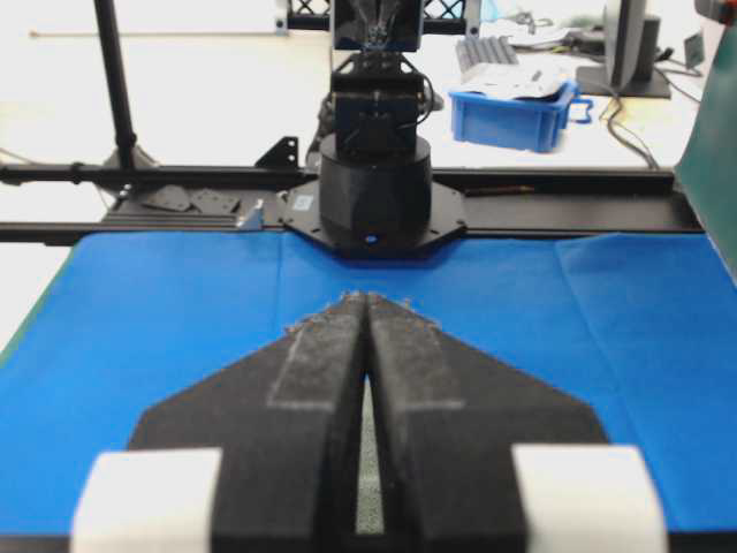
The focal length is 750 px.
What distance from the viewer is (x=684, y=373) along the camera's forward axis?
61.9cm

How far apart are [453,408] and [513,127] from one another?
1.123 meters

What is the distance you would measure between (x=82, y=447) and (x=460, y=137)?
0.843 m

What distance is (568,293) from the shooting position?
28.55 inches

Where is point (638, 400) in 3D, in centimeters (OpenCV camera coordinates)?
(21.6, 8.9, 58.9)

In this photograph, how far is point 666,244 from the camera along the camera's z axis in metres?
0.821

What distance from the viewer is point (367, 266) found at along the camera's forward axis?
0.753 meters

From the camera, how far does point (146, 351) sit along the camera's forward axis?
61.7 centimetres

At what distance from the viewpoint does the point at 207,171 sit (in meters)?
0.920

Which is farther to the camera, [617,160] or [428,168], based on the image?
[617,160]

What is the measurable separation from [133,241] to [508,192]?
1.475 feet

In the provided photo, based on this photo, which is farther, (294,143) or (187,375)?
(294,143)

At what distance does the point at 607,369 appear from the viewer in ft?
2.043

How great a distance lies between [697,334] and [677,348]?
0.035 metres

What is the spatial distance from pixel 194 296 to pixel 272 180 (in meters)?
0.272

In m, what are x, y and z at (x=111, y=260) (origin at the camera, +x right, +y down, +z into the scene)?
(-0.250, -0.026, 0.742)

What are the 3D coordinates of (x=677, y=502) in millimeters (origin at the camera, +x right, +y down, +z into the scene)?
(207, 142, 493)

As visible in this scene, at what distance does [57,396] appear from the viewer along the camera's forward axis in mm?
562

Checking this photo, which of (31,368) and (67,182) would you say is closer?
(31,368)

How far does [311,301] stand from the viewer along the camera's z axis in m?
0.692

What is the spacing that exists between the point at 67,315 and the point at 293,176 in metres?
0.352
